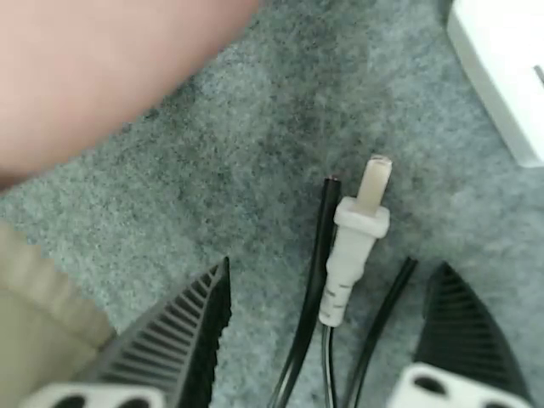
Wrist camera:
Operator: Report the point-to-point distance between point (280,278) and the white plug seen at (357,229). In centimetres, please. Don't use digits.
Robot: four centimetres
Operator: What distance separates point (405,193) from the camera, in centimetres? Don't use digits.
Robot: twelve centimetres
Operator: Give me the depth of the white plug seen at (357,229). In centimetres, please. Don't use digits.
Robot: ten centimetres
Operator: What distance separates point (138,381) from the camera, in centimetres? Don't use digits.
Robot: eight centimetres
